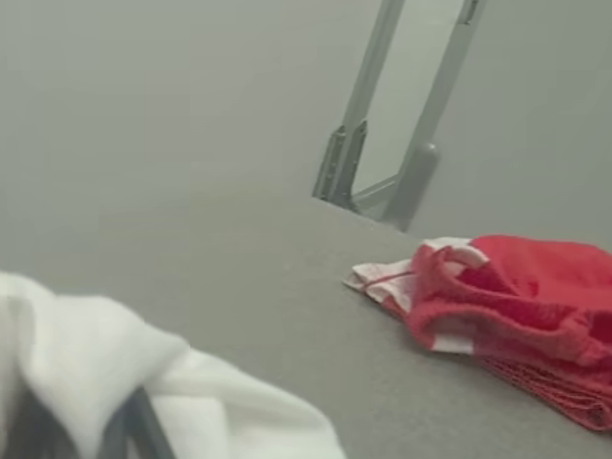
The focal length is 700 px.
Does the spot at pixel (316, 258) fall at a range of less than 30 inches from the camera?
Yes.
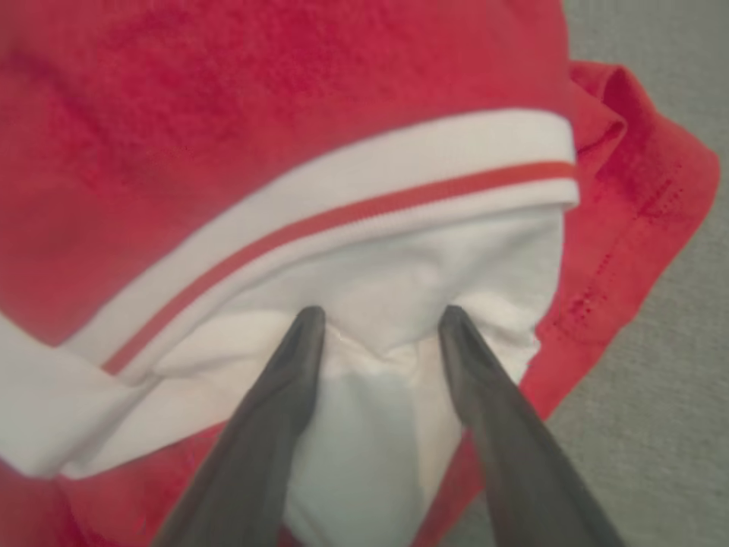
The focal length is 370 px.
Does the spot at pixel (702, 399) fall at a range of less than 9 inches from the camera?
Yes.
